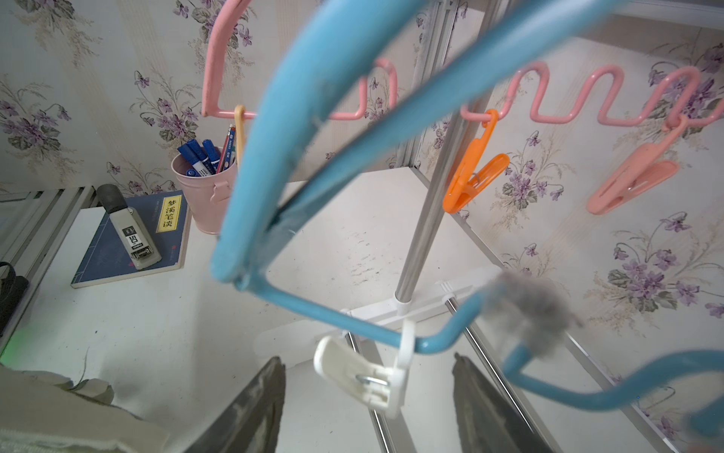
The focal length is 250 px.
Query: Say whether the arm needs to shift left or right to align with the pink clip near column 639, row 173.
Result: right
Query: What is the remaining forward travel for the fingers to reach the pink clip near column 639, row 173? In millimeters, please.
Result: 130
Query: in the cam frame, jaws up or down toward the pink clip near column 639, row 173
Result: up
